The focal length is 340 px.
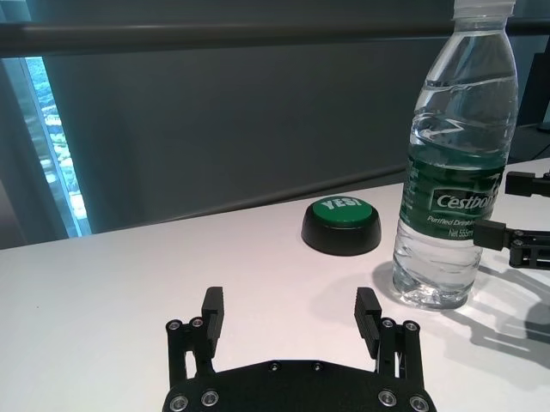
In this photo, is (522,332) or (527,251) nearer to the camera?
(527,251)

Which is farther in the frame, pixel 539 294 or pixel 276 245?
pixel 276 245

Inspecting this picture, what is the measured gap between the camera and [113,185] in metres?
0.72

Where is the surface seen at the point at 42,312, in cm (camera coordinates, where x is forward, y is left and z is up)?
(28.1, 19.4, -9.1)

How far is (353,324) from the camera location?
0.26 metres

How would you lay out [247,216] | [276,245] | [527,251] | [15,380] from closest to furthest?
[527,251]
[15,380]
[276,245]
[247,216]

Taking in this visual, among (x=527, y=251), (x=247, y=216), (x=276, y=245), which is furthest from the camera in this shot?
(x=247, y=216)

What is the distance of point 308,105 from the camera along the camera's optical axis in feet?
2.53

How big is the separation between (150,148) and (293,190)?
34.5cm

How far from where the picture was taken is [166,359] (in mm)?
234

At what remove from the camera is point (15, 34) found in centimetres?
44.3

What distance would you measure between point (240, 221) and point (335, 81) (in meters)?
0.51

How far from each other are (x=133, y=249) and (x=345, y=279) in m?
0.23

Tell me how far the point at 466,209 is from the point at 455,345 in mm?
97

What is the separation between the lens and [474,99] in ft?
0.65

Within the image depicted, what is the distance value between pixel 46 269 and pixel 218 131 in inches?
18.16

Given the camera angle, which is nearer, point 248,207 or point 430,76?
point 430,76

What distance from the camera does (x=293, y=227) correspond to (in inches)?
15.75

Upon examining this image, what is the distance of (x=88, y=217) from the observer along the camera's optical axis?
0.72 m

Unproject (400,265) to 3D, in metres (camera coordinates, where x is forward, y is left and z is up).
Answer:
(0.274, -0.104, -0.049)

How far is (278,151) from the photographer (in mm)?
791

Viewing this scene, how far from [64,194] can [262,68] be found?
49.6cm

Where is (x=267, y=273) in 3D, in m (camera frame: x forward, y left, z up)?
(0.321, 0.004, -0.065)
